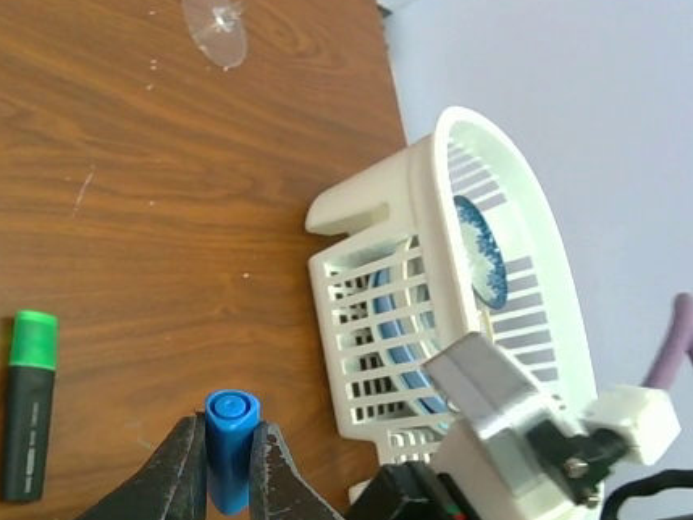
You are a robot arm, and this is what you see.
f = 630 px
[request] I'm curious how wide the green-capped black marker seen at (33, 352) is. Use centimeters. Tell me briefly.
[reply] The green-capped black marker seen at (33, 352): about 2.3 centimetres.
[request] Can you tell how far the blue cap seen at (233, 412) is from the camera (centimeters)? Tell me briefly.
[reply] The camera is 13.6 centimetres from the blue cap seen at (233, 412).
[request] What's the z-distance of the green-capped black marker seen at (33, 352) from the camera (centimeters)? Tell me briefly.
[reply] I'd say 35.3 centimetres.
[request] From the blue cap seen at (233, 412), how far is the green-capped black marker seen at (33, 352) (centimeters)? Tell me briefly.
[reply] About 25.0 centimetres.
[request] distance camera the white basket seen at (394, 299)
Use centimeters. Tell me briefly.
[reply] 52.5 centimetres from the camera.
